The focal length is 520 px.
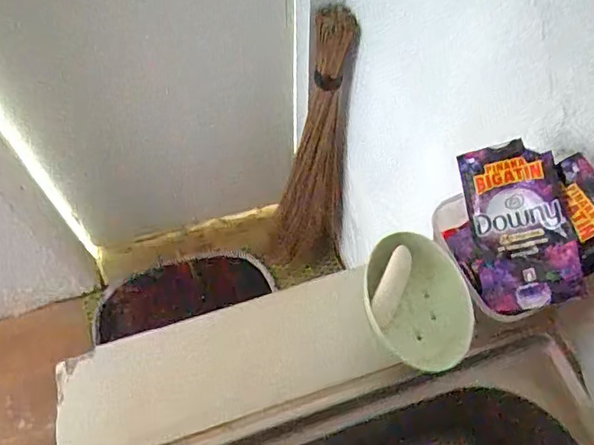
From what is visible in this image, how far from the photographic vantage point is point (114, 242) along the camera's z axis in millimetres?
1523

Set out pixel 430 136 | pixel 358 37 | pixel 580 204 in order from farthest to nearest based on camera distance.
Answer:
pixel 430 136 → pixel 358 37 → pixel 580 204

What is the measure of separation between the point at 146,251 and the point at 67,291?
0.268 metres

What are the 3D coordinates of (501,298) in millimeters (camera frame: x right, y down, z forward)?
(178, 66, 453)

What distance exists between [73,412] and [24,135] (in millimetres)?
840

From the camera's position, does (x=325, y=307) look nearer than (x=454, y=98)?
Yes

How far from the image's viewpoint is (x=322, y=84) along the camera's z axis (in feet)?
3.618

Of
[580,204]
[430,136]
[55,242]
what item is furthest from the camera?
[430,136]

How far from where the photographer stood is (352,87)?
3.712ft

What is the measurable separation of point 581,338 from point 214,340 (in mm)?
332

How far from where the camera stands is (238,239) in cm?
154.3

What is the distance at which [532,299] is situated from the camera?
0.443 metres

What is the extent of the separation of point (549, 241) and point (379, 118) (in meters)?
0.835

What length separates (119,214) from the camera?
1449 mm

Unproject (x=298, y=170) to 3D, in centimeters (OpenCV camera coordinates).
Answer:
(0.5, -13.6, 136.5)

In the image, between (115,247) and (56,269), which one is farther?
(115,247)

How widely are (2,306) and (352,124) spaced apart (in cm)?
95.2

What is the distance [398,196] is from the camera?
1.440 meters

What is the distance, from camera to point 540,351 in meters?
0.475

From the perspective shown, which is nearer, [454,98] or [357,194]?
[454,98]

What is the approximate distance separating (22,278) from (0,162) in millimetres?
376

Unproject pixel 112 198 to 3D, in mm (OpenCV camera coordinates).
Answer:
(-488, -64, 1391)

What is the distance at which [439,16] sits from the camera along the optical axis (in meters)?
1.055
